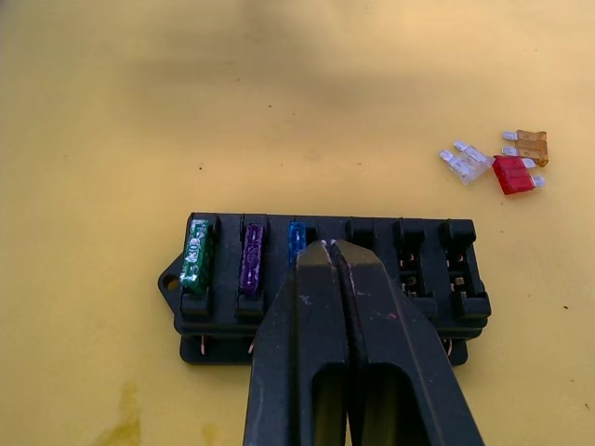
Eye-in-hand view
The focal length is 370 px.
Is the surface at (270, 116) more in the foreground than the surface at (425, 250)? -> no
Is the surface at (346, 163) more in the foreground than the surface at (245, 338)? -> no
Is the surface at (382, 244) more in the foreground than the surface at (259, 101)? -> yes
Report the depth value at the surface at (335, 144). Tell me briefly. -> It's 0.172 m away.
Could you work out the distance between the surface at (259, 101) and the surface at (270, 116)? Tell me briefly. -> roughly 0.011 m
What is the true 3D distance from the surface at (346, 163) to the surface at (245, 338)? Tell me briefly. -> Best guess: 0.089 m.
